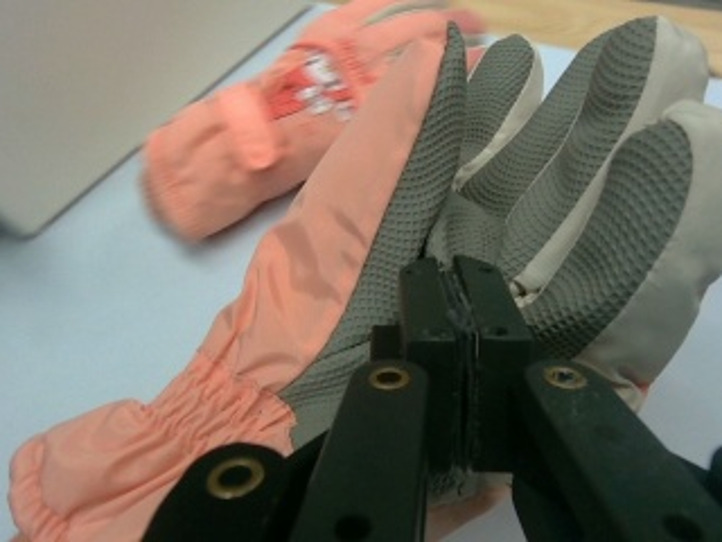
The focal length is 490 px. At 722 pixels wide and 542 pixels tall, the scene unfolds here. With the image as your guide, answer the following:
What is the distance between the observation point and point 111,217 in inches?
12.45

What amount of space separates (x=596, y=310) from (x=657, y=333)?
1.2 centimetres

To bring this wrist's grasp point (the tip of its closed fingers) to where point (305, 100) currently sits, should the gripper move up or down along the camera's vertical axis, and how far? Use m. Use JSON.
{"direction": "up", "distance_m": 0.094}

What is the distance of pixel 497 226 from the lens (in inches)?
4.94

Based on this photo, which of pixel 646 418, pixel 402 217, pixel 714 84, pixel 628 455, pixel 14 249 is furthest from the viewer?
pixel 14 249

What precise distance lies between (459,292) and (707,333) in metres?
0.146

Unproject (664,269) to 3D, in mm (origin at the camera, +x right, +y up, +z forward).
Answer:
(51, 0, 79)

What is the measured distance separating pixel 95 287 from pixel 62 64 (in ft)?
0.431

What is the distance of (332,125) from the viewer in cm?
25.1

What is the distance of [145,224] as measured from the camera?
305mm

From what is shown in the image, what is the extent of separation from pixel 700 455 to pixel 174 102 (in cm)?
36.4

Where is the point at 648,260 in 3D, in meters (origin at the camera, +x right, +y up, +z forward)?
(0.049, 0.002, 0.079)

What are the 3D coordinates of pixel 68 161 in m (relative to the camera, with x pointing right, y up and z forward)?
(-0.181, 0.068, 0.320)

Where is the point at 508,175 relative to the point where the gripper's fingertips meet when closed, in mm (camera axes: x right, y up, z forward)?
(21, 32, 18)

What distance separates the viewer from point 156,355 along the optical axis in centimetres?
24.8

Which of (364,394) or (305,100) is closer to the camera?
(364,394)

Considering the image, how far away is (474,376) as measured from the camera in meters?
0.076

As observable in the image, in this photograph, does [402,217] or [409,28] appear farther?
[409,28]

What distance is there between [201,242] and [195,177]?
4.2 cm

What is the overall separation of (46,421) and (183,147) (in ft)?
0.482

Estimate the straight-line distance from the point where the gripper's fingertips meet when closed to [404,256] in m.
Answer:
0.013

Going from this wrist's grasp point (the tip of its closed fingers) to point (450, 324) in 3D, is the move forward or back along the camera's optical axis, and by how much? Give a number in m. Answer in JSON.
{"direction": "back", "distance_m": 0.032}

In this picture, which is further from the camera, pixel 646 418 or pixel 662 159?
pixel 646 418

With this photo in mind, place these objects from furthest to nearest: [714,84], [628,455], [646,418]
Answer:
[714,84]
[646,418]
[628,455]

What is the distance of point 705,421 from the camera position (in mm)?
161

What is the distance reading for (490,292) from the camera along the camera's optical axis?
0.088 meters

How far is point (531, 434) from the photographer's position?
0.067m
